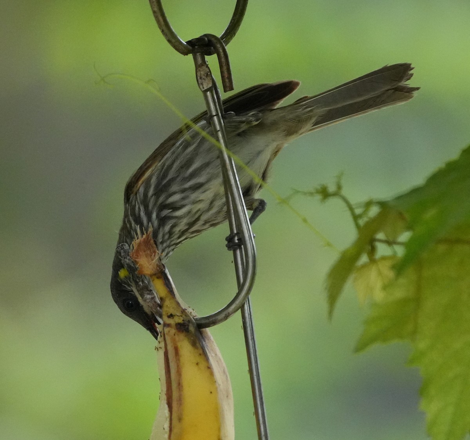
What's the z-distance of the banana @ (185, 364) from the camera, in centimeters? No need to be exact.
~36 cm.
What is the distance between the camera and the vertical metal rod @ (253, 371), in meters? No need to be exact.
~0.38 m.
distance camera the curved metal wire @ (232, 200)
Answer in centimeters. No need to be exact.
~39 cm.
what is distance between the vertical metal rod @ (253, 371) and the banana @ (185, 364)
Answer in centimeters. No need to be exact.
~3 cm.
